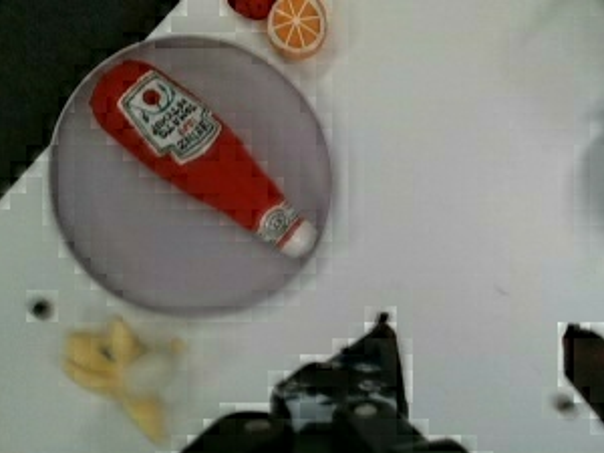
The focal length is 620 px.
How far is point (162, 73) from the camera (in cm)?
51.7
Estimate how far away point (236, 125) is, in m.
0.547
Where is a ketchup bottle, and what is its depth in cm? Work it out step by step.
Location: (149, 113)
Edge pixels: (184, 188), (233, 132)
Apparent size = √((233 − 184)² + (188 − 132)²) = 74 px
Physical size ≈ 6.2 cm
Distance = focal length × physical size / apparent size = 620 × 6.2 / 74 = 51.9 cm
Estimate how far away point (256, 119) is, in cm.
54.8
